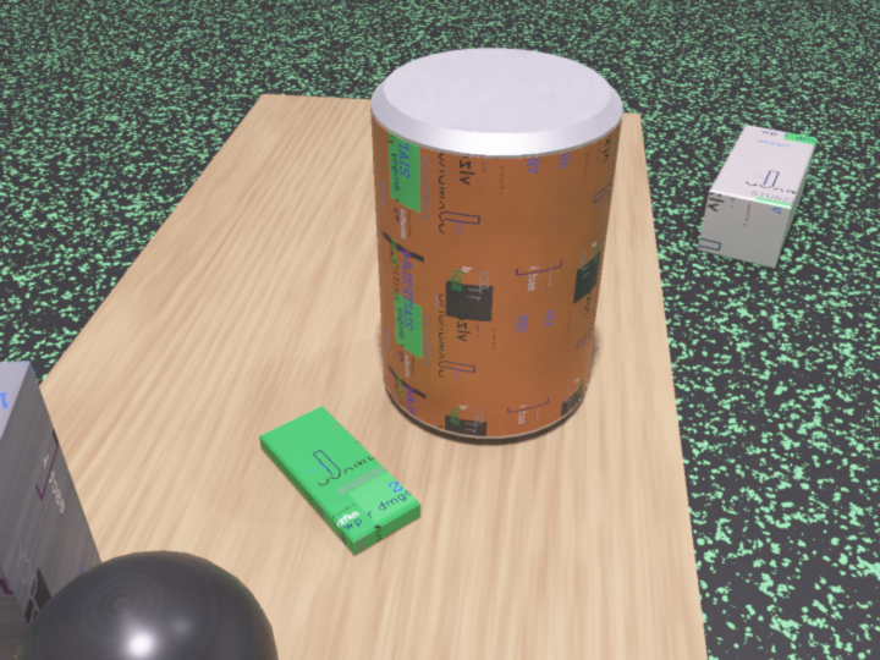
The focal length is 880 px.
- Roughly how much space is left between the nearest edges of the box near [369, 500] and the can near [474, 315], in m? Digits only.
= 0.022
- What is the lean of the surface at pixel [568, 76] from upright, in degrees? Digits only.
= 90
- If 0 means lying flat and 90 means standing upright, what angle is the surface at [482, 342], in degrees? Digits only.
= 90
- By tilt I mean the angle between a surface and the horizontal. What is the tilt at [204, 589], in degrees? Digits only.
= 36
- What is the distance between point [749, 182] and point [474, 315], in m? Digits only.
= 0.183
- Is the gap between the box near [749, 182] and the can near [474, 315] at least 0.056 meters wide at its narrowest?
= Yes.
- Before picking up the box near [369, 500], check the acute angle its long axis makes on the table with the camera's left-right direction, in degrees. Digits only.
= 52
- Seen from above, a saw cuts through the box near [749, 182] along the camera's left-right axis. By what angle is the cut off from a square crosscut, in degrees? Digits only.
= 27
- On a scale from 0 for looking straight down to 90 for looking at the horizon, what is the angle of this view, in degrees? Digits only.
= 53
